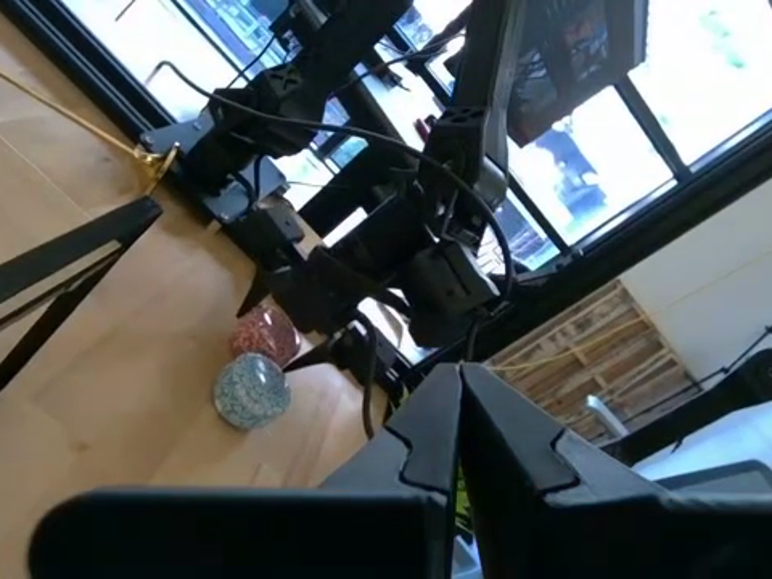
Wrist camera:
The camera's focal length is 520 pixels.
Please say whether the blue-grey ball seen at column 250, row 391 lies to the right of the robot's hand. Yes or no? no
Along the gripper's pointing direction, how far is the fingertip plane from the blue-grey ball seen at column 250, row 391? approximately 28.0 cm
